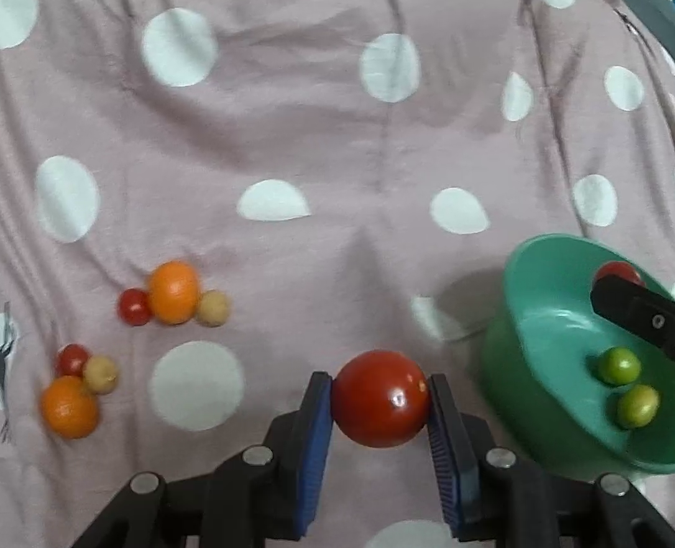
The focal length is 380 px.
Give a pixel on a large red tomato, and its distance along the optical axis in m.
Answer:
[378, 397], 0.103 m

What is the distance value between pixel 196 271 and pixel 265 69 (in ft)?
0.59

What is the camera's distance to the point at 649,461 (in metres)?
0.18

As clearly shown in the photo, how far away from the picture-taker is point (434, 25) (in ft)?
1.03

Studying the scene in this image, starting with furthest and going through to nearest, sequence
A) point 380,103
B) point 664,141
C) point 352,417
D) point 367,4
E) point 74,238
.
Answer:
1. point 664,141
2. point 380,103
3. point 367,4
4. point 74,238
5. point 352,417

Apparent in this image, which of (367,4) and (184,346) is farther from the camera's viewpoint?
(367,4)

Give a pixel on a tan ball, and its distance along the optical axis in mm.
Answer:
(212, 307), 267 mm

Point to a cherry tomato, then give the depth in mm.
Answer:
(135, 306), 260 mm

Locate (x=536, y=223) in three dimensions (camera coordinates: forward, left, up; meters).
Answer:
(0.411, -0.237, 0.063)

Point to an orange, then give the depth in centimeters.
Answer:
(69, 407), 18.4 centimeters

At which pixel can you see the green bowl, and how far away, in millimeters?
(543, 281), 283 millimeters

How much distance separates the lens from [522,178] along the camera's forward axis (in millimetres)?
429

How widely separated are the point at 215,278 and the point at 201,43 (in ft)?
0.65

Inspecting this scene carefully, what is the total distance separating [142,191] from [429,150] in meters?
0.30

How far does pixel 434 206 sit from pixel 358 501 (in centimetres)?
31.5

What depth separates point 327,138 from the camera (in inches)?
13.81

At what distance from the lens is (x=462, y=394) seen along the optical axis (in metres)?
0.21

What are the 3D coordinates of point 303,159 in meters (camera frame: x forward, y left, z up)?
(0.355, 0.034, 0.109)

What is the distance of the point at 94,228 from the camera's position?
26.0cm

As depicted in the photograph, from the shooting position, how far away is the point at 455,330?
28.5 centimetres

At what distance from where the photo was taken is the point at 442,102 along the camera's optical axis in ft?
1.24

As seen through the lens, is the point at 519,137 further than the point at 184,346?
Yes
